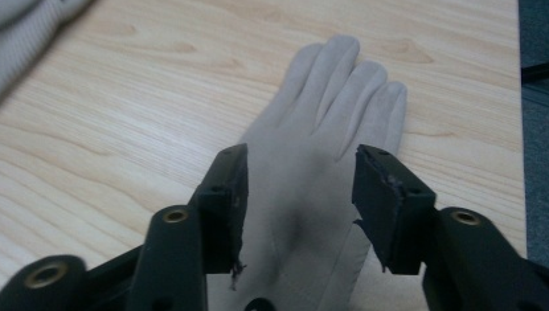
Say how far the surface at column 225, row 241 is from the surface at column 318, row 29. 192 millimeters
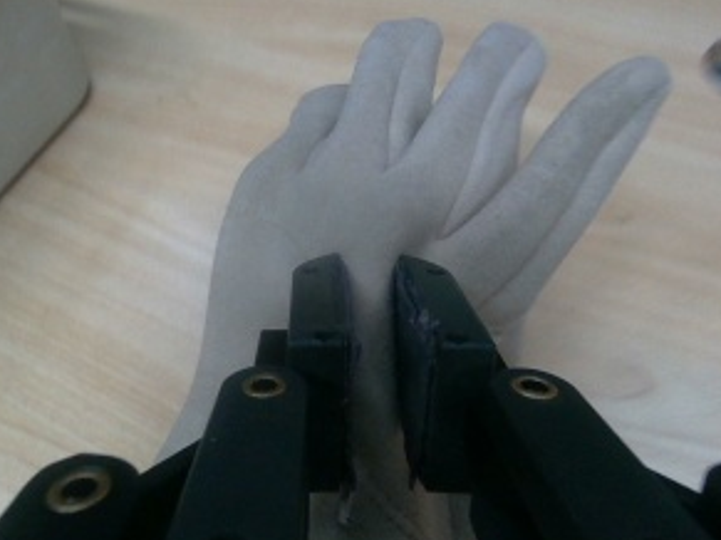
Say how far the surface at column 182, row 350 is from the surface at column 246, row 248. 75 millimeters
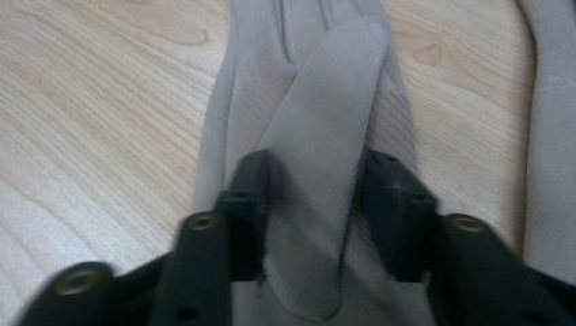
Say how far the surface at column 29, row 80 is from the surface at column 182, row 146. 81 millimeters
